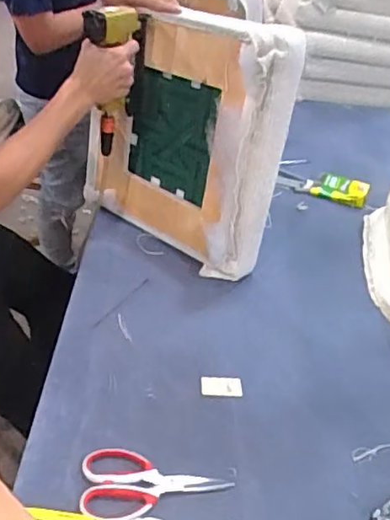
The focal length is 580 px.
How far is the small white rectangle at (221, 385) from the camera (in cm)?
90.6
